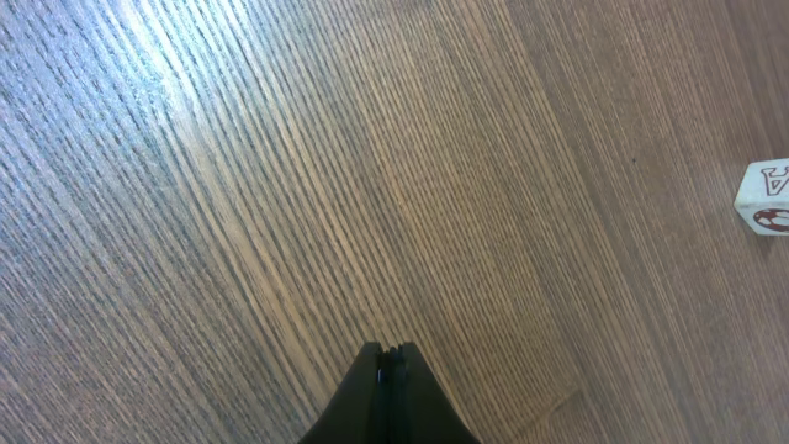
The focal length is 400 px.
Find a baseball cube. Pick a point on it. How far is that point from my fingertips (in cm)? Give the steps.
Where the fingertips would meet: at (390, 364), depth ≈ 9.5 cm
Baseball cube: at (762, 196), depth ≈ 20.5 cm
Forward = object depth − fingertip depth = 20.5 − 9.5 = 11.0 cm
Right of the fingertips ≈ 19.1 cm
Down from the fingertips ≈ -4.7 cm
Total distance = √(forward² + right² + down²) = √(11.0² + 19.1² + (-4.7)²) = 22.5 cm
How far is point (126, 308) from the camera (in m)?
0.107
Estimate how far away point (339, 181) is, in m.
0.131
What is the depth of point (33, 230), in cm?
10.0
